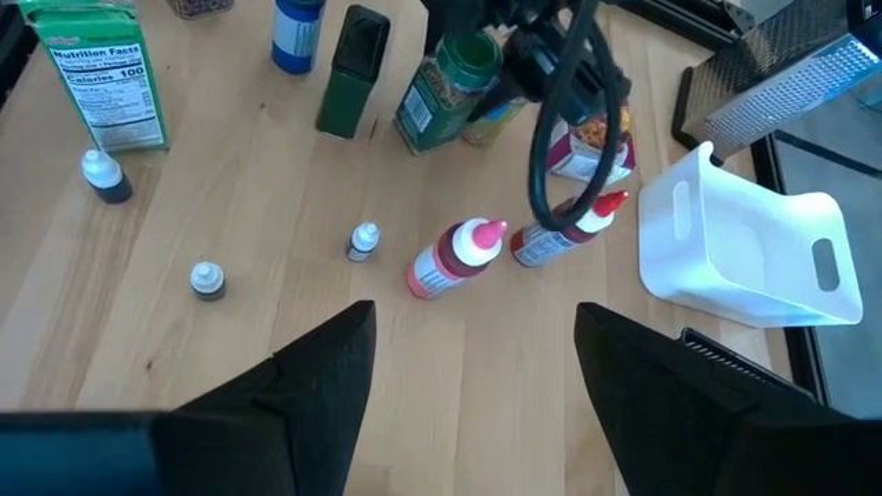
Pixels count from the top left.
the jar at pixel (x=455, y=77) - width: 4.8 centimeters.
the jar at pixel (x=455, y=77) actual length: 10.8 centimeters.
sensor-to-jar at pixel (x=455, y=77) distance: 30.4 centimeters.
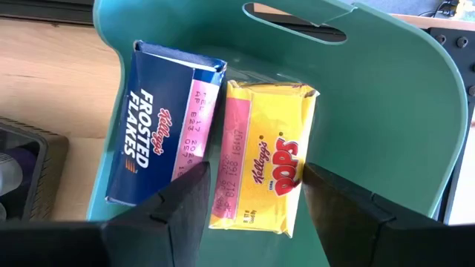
the yellow cereal packet at pixel (x=269, y=107) - width: 3.7 centimeters.
the yellow cereal packet at pixel (x=269, y=107) actual length: 6.5 centimeters.
sensor-to-yellow cereal packet at pixel (x=269, y=107) distance: 10.3 centimeters.
